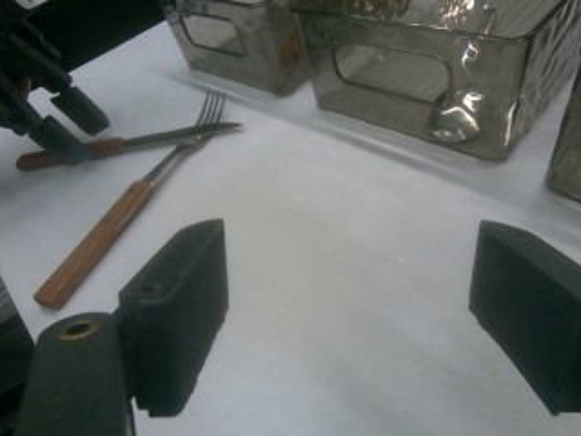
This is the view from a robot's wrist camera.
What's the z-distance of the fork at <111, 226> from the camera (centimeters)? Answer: 26 cm
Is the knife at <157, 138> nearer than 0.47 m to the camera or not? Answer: yes
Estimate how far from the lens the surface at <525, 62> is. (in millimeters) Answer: 180 mm
